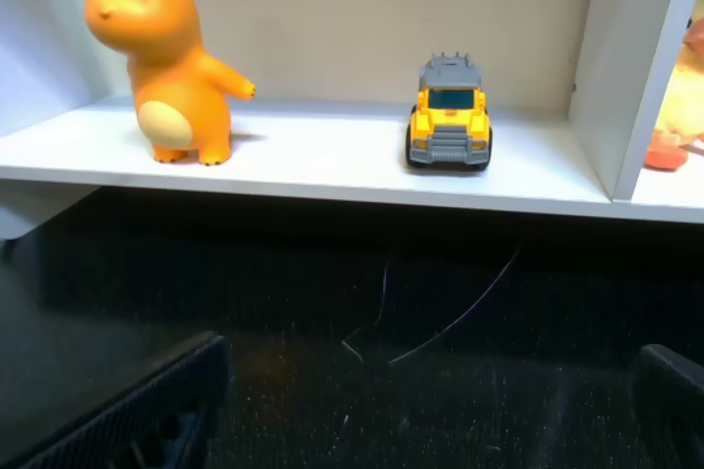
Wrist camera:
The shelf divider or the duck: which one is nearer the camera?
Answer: the shelf divider
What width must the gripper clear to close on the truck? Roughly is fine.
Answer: 54 mm
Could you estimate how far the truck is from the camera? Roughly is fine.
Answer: 290 mm
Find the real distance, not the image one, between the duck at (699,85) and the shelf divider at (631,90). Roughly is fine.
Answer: 104 mm
